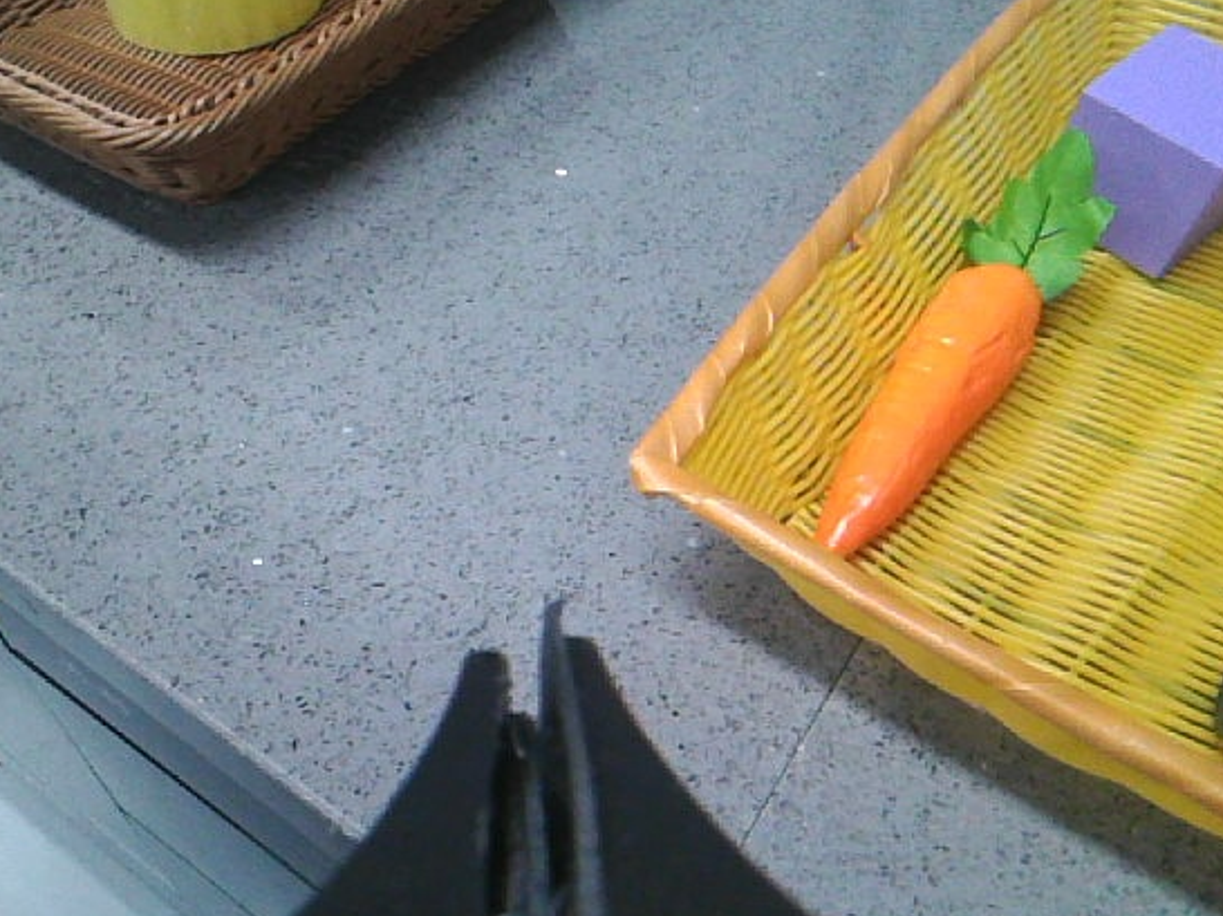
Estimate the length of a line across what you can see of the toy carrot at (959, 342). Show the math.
Physical size ≈ 3.8 cm
Edge pixels: (919, 317), (1016, 378)
Apparent size = sqrt((1016 - 919)^2 + (378 - 317)^2) = 115 px
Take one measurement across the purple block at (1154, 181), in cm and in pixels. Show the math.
Physical size ≈ 9.2 cm
Edge pixels: (1154, 36), (1154, 276)
Apparent size = 276 - 36 = 240 px
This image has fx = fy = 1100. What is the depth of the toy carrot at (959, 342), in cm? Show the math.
Distance from the camera = focal length * physical size / apparent size = 1100 * 3.8 / 115 = 36.3 cm
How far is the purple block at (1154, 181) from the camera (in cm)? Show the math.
Distance from the camera = focal length * physical size / apparent size = 1100 * 9.2 / 240 = 42.2 cm
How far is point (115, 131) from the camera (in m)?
0.42
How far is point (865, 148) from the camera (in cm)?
52.2
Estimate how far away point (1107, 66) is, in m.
0.50
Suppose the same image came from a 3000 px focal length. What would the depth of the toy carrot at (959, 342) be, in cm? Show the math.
Distance from the camera = focal length * physical size / apparent size = 3000 * 3.8 / 115 = 99.1 cm
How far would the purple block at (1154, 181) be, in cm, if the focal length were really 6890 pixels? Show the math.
Distance from the camera = focal length * physical size / apparent size = 6890 * 9.2 / 240 = 264.1 cm
